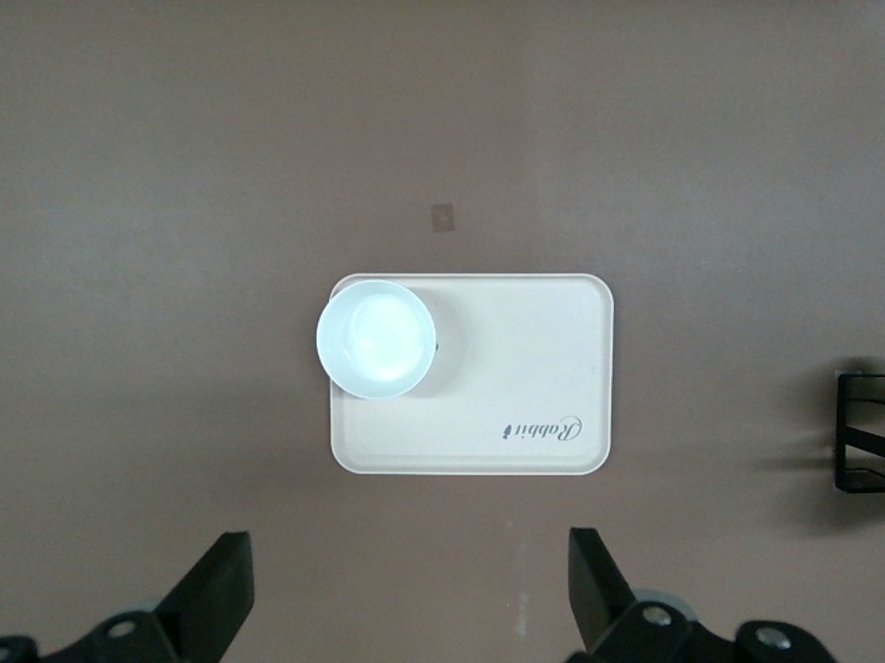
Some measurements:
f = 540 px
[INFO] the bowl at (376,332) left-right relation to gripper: Left
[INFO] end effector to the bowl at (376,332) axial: 409 millimeters
